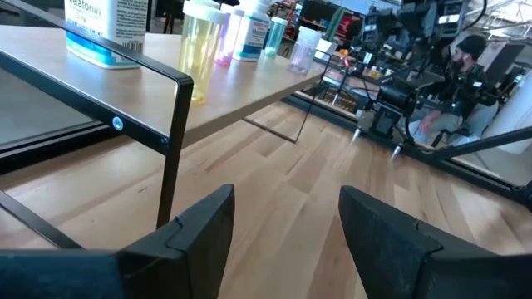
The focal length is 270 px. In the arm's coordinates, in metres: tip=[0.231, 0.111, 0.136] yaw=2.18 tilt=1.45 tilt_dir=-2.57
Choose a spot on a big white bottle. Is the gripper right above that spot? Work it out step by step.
Big white bottle: pixel (109, 33)
Where the gripper would land: below the image
Error right in the image ≈ -0.129 m
Error up in the image ≈ 0.107 m
Image right, in the arm's axes = (cos(yaw), sin(yaw)) = (cos(2.18), sin(2.18)) = (-0.572, 0.820)
Image up, in the arm's axes = (-sin(yaw), cos(yaw)) = (-0.820, -0.572)
Move = error right × image right + error up × image up = -0.129 × (-0.572, 0.820) + 0.107 × (-0.820, -0.572) = (-0.014, -0.167) m
Goal = tip + move = (0.231, 0.111) + (-0.014, -0.167) = (0.217, -0.056) m
Length of the move = √((-0.014)² + (-0.167)²) = 0.168 m
Lined up (within 0.02 m)? 0.168 ≥ 0.02, so no
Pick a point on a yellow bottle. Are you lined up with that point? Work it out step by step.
Yellow bottle: pixel (202, 41)
Where the gripper would land: below the image
Error right in the image ≈ -0.063 m
Error up in the image ≈ 0.086 m
Image right, in the arm's axes = (cos(yaw), sin(yaw)) = (cos(2.18), sin(2.18)) = (-0.572, 0.820)
Image up, in the arm's axes = (-sin(yaw), cos(yaw)) = (-0.820, -0.572)
Move = error right × image right + error up × image up = -0.063 × (-0.572, 0.820) + 0.086 × (-0.820, -0.572) = (-0.034, -0.101) m
Goal = tip + move = (0.231, 0.111) + (-0.034, -0.101) = (0.197, 0.010) m
Length of the move = √((-0.034)² + (-0.101)²) = 0.107 m
Lined up (within 0.02 m)? 0.107 ≥ 0.02, so no
